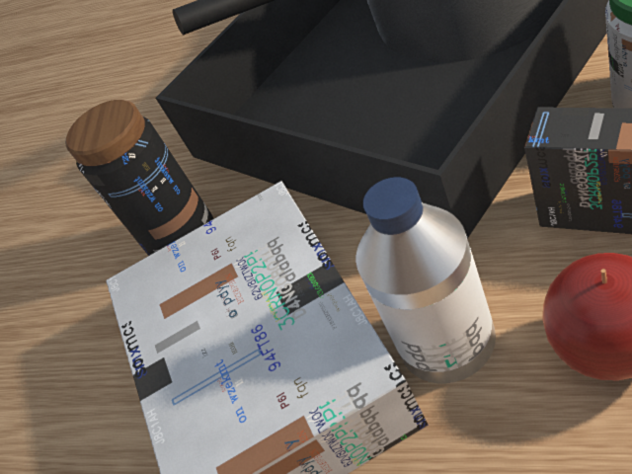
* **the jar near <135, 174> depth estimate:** 56.8 cm.
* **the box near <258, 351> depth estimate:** 48.1 cm.
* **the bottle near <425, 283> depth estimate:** 41.1 cm.
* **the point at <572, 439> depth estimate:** 43.3 cm.
